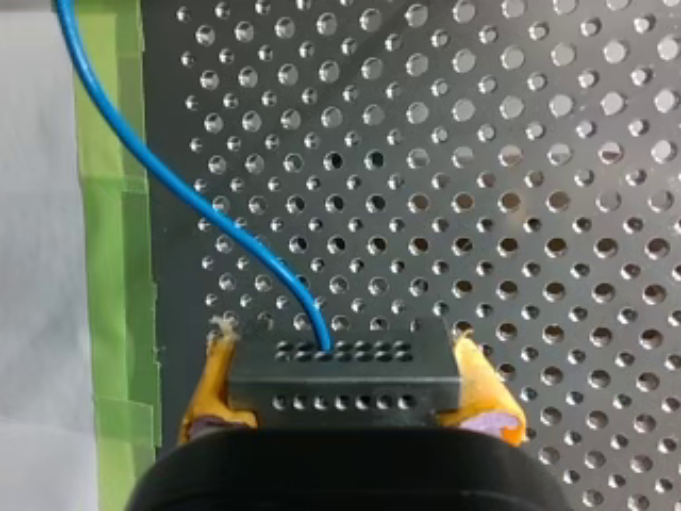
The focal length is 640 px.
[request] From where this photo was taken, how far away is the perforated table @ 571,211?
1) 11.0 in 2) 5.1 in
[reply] 1) 11.0 in
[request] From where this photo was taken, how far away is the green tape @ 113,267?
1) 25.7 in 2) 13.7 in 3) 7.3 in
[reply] 2) 13.7 in
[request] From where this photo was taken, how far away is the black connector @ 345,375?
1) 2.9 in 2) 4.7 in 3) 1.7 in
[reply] 2) 4.7 in
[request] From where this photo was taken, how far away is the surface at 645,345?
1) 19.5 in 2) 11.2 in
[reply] 2) 11.2 in
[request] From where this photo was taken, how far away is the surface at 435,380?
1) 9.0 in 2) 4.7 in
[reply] 2) 4.7 in
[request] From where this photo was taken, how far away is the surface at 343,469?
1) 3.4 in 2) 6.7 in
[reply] 1) 3.4 in
